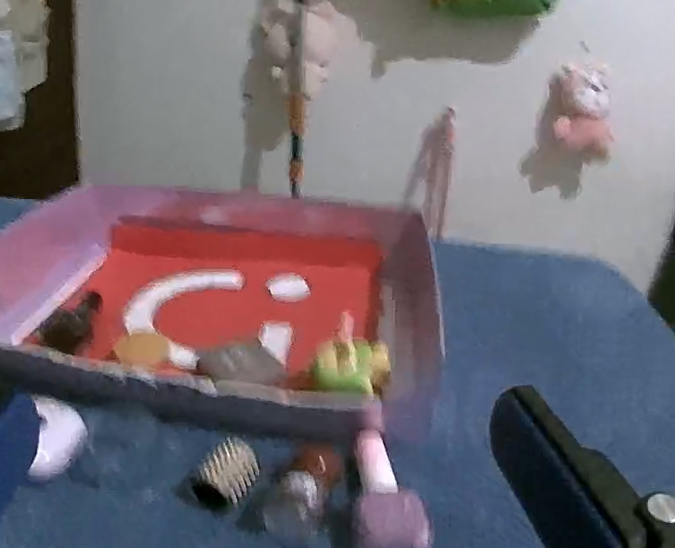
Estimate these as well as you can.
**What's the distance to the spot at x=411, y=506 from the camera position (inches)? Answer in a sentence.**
The spot at x=411, y=506 is at a depth of 9 inches.

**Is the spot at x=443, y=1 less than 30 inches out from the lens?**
no

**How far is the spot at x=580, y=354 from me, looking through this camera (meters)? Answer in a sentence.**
In camera coordinates, the spot at x=580, y=354 has a depth of 0.40 meters.

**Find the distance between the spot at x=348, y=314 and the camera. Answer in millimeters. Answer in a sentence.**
The spot at x=348, y=314 has a depth from the camera of 427 millimeters.

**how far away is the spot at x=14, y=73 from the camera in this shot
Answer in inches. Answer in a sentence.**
The z-distance from the camera to the spot at x=14, y=73 is 38 inches.

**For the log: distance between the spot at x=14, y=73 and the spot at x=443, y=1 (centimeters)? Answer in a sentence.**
The straight-line distance between the spot at x=14, y=73 and the spot at x=443, y=1 is 97 centimeters.

